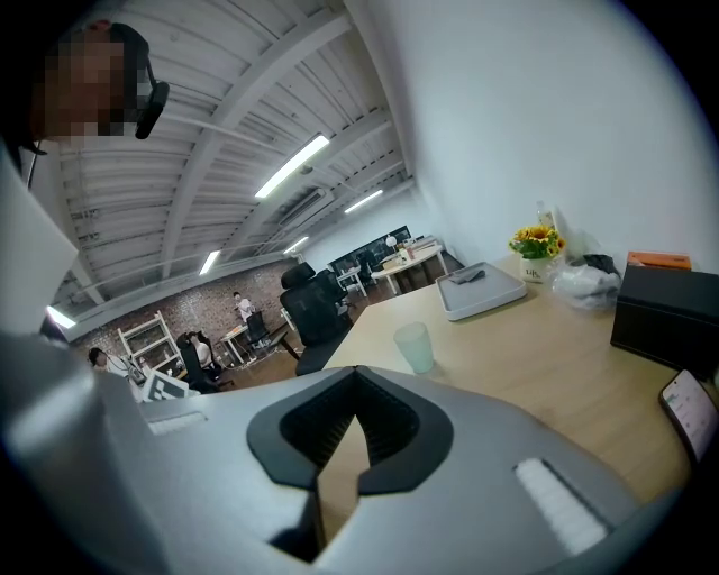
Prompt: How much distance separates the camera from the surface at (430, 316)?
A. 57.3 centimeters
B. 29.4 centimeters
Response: A. 57.3 centimeters

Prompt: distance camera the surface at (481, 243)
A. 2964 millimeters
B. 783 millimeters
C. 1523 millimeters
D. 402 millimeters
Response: C. 1523 millimeters

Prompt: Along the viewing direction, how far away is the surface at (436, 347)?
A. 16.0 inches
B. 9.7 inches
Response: A. 16.0 inches

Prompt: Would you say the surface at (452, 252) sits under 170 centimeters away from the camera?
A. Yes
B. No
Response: B. No

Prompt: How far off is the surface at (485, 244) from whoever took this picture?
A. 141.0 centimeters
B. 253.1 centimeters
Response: A. 141.0 centimeters

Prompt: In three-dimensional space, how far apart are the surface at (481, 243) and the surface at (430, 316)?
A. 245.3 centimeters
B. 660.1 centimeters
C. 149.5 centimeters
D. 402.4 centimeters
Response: C. 149.5 centimeters

